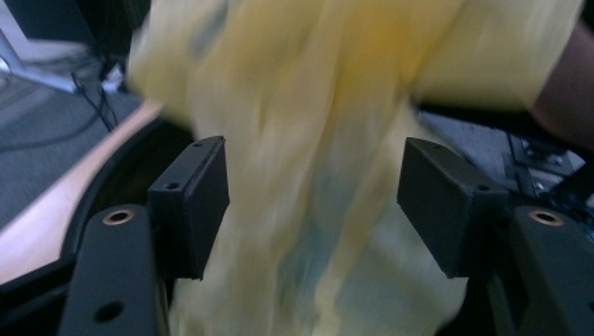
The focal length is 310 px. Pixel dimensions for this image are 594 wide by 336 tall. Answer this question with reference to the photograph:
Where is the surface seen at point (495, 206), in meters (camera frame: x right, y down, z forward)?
(0.050, 0.010, 0.076)

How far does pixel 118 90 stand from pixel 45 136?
42.9 centimetres

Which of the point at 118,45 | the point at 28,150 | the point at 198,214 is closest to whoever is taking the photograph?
the point at 198,214

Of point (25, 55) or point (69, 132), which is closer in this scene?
point (69, 132)

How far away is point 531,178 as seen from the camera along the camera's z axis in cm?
153.3

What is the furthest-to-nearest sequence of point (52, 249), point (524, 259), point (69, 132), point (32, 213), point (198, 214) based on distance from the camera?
point (69, 132)
point (32, 213)
point (52, 249)
point (198, 214)
point (524, 259)

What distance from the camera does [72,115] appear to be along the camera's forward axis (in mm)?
1487

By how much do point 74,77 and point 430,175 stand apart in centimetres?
207.7

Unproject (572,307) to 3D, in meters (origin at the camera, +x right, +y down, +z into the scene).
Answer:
(0.045, 0.023, 0.049)

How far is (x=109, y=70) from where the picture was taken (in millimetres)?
1740

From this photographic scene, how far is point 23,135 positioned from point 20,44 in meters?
0.66

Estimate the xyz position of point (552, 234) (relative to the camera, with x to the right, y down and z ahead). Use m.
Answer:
(0.056, 0.015, 0.066)

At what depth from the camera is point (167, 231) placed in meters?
0.08

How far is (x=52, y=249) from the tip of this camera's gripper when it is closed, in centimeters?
46.8

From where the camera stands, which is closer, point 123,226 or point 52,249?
point 123,226

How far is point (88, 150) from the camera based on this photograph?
1.35m

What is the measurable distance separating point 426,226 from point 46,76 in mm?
2137

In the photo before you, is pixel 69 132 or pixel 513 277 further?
pixel 69 132

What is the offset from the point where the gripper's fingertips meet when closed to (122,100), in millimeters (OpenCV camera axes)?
(-931, -357, 1499)

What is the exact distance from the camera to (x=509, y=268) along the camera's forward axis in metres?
0.07

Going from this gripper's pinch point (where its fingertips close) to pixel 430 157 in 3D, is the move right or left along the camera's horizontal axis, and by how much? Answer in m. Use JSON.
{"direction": "right", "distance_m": 0.038}

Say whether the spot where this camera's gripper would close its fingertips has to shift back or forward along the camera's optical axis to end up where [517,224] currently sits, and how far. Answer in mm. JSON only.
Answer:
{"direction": "back", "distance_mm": 39}

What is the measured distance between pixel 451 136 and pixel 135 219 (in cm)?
186.3

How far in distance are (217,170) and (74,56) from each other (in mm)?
2212

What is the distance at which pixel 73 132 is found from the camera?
141.4 cm

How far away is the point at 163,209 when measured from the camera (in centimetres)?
7.7

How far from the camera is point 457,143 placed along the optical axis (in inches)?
65.41
